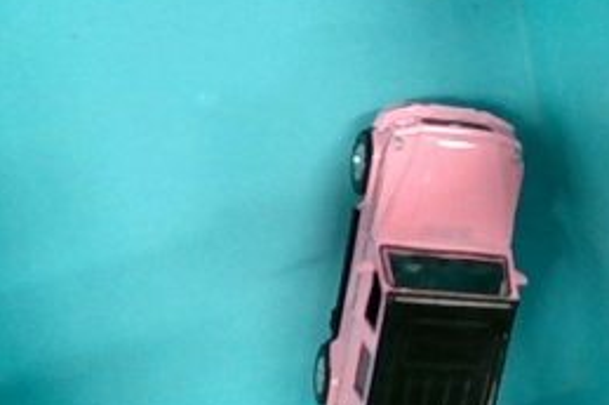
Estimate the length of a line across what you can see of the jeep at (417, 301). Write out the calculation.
Actual span: about 6.0 cm
Edges: (342, 288), (513, 319)
Span in the image = sqrt((513 - 342)^2 + (319 - 288)^2) = 174 px
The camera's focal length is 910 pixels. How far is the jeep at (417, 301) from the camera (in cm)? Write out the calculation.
Distance = focal length * actual span / span in the image = 910 * 6.0 / 174 = 31.4 cm
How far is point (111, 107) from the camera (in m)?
0.312
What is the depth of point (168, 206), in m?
0.324
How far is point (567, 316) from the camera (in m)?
0.353
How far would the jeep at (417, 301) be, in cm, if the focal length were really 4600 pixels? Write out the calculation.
Distance = focal length * actual span / span in the image = 4600 * 6.0 / 174 = 158.6 cm
